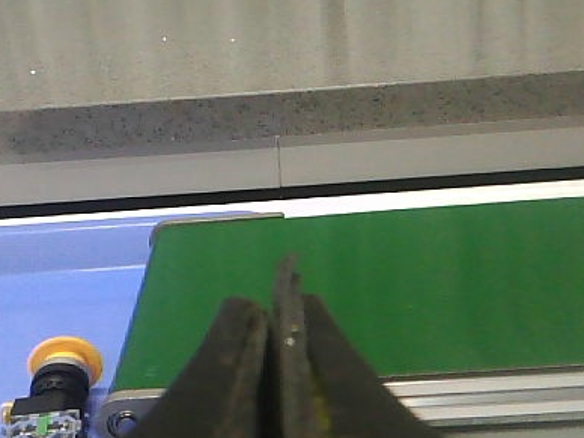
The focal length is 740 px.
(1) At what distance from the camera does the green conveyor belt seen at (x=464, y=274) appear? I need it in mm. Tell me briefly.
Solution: Its depth is about 373 mm.
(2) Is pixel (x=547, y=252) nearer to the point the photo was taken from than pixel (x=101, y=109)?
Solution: Yes
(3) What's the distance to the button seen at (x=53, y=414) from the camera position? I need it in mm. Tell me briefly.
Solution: That's 350 mm.
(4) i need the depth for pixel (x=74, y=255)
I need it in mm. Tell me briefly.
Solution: It's 526 mm away.
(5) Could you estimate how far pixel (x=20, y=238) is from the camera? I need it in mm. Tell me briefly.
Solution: It's roughly 521 mm from the lens.
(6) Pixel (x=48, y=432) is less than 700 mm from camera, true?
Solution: Yes
